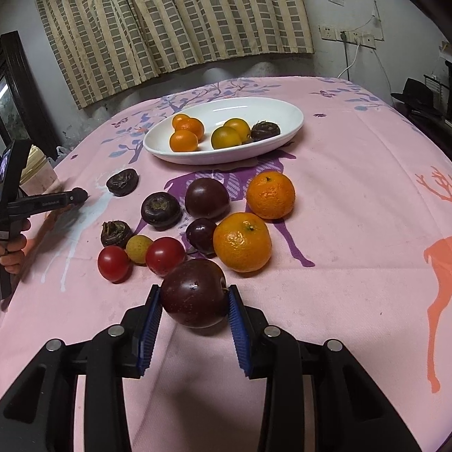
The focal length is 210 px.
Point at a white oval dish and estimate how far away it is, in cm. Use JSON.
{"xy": [281, 115], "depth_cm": 30.4}
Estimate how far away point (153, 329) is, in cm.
9.1
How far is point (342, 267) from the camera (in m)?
0.13
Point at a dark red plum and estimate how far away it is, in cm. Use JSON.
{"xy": [194, 293], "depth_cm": 10.9}
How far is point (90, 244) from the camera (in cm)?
23.3
